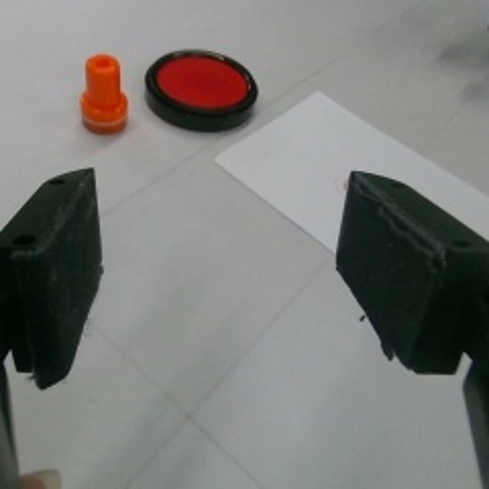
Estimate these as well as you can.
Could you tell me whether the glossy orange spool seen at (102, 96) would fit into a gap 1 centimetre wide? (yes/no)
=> no
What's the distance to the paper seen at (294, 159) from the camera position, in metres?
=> 0.250 metres
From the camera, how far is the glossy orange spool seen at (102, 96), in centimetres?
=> 23.1 centimetres
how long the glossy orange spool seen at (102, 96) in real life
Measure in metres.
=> 0.040 metres
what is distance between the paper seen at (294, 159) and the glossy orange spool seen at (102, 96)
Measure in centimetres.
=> 11.0 centimetres
